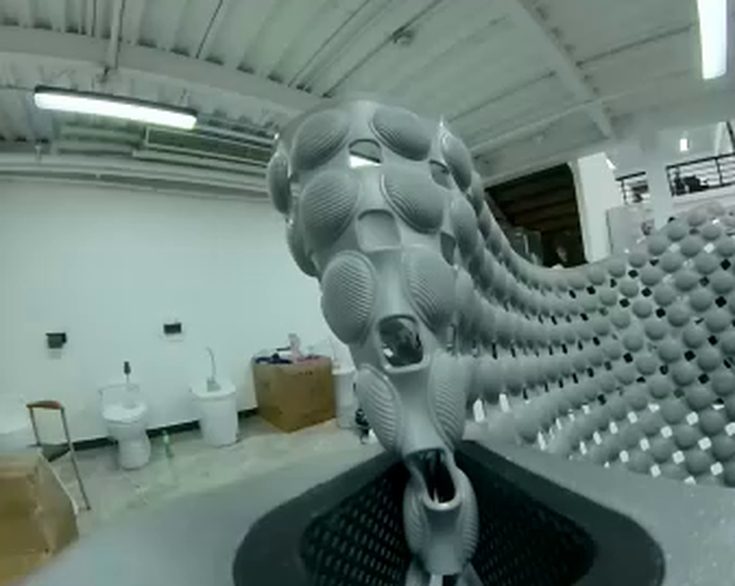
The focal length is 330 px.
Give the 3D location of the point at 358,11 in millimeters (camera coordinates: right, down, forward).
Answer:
(-127, -1665, 1623)

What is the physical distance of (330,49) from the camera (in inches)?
76.75

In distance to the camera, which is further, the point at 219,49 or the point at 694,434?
the point at 219,49

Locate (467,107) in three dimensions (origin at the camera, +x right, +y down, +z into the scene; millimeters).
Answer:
(862, -1713, 2669)

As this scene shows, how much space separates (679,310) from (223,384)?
3491 mm

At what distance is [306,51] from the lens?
6.434 feet

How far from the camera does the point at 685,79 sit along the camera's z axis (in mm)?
1720

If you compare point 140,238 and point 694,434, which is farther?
point 140,238

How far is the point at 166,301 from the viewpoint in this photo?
10.678 ft

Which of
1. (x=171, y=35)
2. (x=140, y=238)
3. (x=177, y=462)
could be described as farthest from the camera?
(x=140, y=238)

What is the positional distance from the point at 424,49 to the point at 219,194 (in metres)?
2.62

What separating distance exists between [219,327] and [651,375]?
382.7 centimetres

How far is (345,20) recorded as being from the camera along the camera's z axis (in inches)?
66.72

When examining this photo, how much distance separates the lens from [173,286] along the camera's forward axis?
3.29m

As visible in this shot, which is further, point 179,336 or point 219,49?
point 179,336

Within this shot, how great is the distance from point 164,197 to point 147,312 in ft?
3.83

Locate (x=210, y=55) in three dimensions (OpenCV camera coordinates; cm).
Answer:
(-112.6, -156.5, 190.4)

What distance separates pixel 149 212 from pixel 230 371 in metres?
1.85

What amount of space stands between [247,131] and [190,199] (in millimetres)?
1008

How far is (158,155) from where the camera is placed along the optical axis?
2653 millimetres

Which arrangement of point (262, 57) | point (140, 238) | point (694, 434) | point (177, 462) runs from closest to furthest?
point (694, 434)
point (262, 57)
point (177, 462)
point (140, 238)

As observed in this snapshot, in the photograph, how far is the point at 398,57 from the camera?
204.4cm

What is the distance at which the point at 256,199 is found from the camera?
150.43 inches
